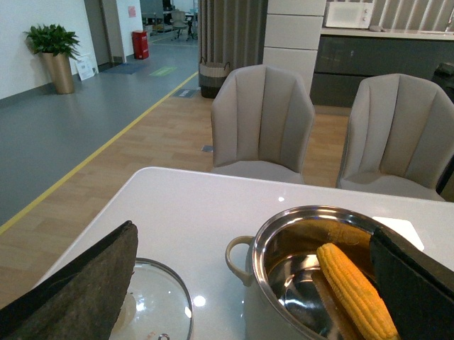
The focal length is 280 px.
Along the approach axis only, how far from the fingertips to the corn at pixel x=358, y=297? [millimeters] Roughly 161 millimeters
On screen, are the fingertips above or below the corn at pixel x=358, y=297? Above
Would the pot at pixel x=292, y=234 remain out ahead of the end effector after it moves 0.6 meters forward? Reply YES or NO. NO
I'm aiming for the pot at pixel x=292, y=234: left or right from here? Right
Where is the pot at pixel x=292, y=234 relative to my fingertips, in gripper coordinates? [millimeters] Right: 96 millimeters / down: 235 millimeters / forward: 260 millimeters
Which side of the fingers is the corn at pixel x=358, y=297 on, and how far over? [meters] Right: 0.166 meters
